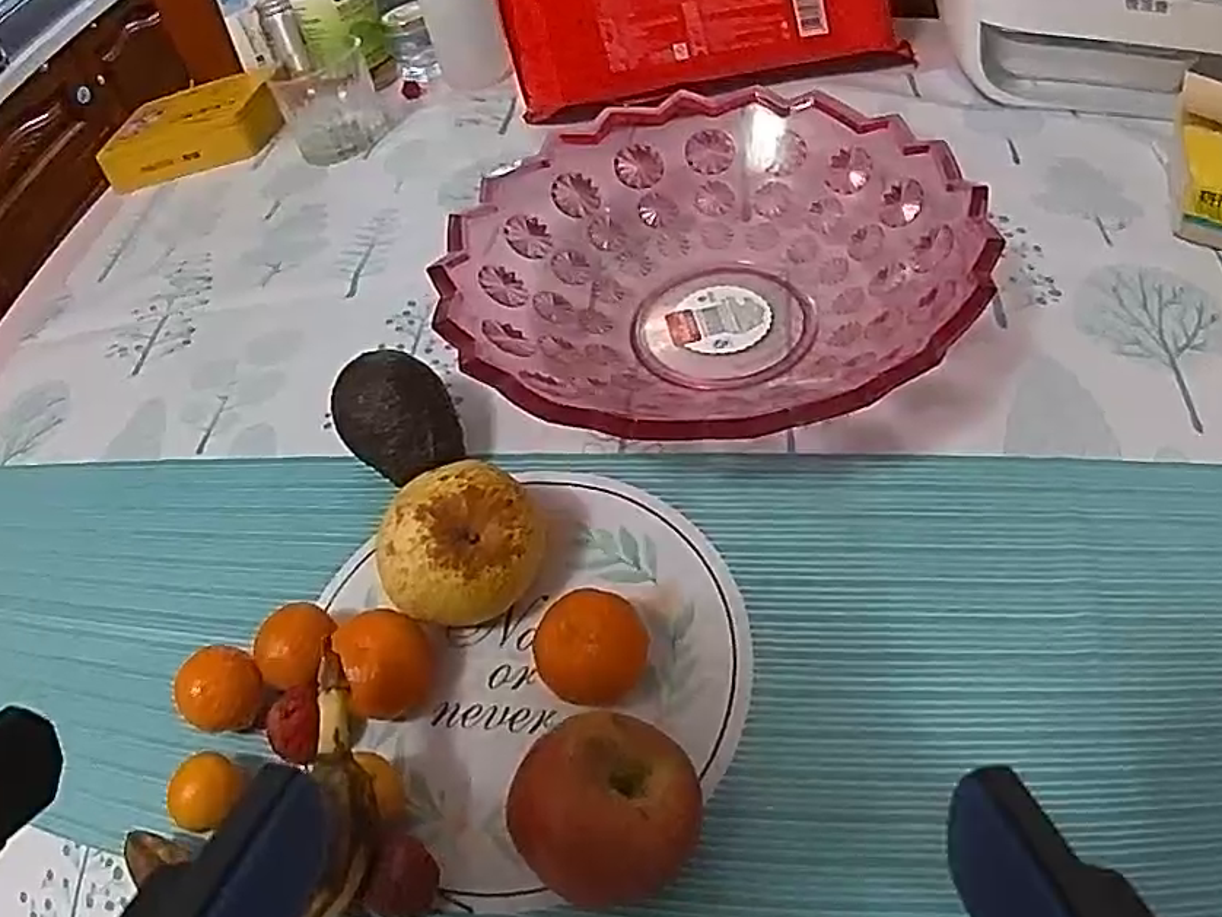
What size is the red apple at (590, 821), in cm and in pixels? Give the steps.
True size ≈ 6.5 cm
Edge pixels: (537, 875), (672, 740)
Size in the image = √((672 - 537)² + (875 - 740)²) = 191 px
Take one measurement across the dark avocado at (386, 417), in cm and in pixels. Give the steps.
True size ≈ 5.8 cm
Edge pixels: (340, 438), (447, 390)
Size in the image = √((447 - 340)² + (438 - 390)²) = 117 px
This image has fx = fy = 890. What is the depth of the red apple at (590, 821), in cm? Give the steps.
Depth = focal length × true size / size in the image = 890 × 6.5 / 191 = 30.3 cm
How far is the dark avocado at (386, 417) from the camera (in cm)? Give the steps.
Depth = focal length × true size / size in the image = 890 × 5.8 / 117 = 44.1 cm
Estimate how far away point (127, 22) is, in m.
1.480
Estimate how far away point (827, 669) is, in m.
0.348
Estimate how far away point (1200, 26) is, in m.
0.449
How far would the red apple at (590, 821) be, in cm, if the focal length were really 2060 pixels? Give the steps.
Depth = focal length × true size / size in the image = 2060 × 6.5 / 191 = 70.1 cm
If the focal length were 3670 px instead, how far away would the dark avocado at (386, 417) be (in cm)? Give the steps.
Depth = focal length × true size / size in the image = 3670 × 5.8 / 117 = 181.9 cm
